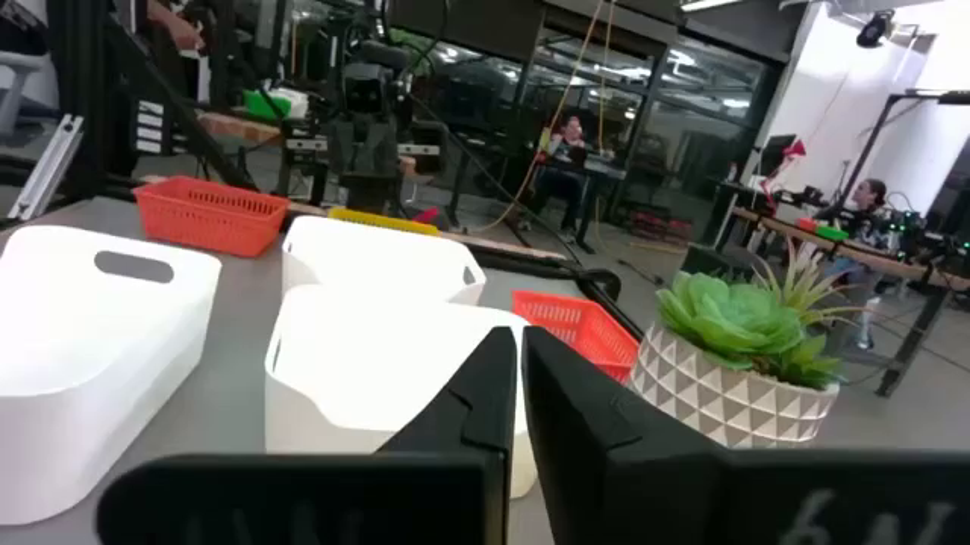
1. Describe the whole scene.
A black gripper reaches over a grey table holding several containers and a plant in a patterned pot. Behind it is a workshop or lab with robotic equipment, cables and workbenches. A couple of people are seated in the background, near dark glass panels and a white wall.
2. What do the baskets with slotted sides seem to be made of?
Plastic
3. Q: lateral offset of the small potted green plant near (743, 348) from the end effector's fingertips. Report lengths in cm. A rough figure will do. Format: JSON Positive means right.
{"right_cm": 15}
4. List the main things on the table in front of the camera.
White bins, red baskets, a potted succulent
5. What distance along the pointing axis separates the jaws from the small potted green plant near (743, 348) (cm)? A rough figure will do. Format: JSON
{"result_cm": 18}
